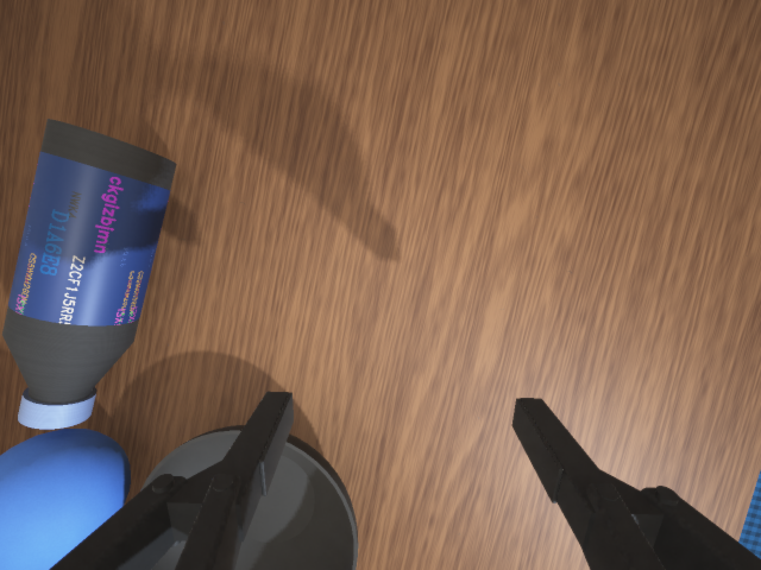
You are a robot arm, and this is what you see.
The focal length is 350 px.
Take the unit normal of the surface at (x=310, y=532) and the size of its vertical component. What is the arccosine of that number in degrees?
30
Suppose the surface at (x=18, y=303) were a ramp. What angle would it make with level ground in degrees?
15
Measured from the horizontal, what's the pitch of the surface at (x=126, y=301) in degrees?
83
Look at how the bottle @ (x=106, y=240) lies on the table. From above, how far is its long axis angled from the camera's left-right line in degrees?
74
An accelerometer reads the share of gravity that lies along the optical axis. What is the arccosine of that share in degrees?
5
